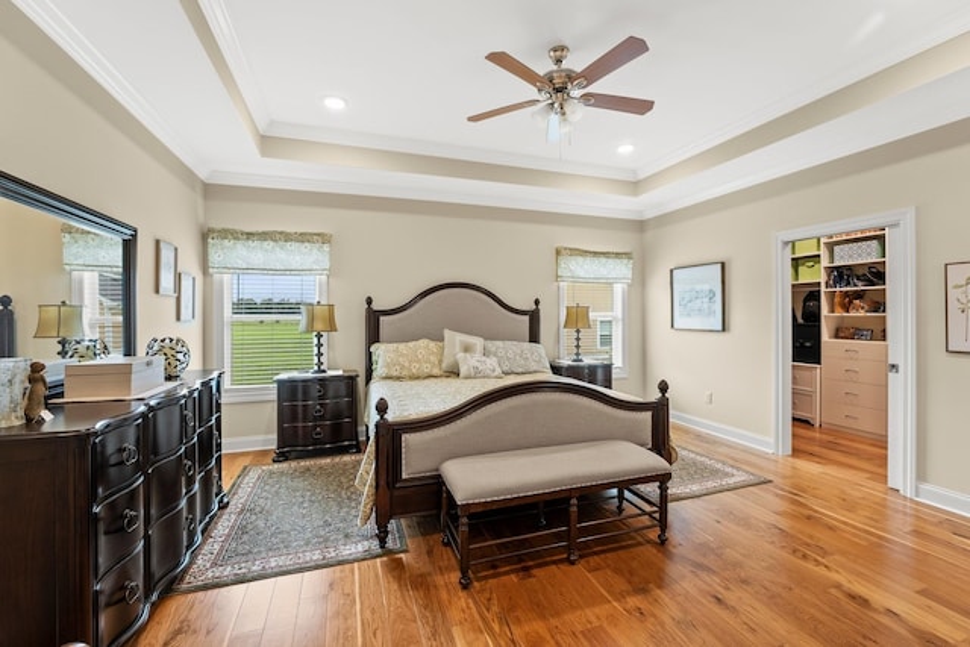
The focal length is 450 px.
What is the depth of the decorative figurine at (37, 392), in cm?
157.0
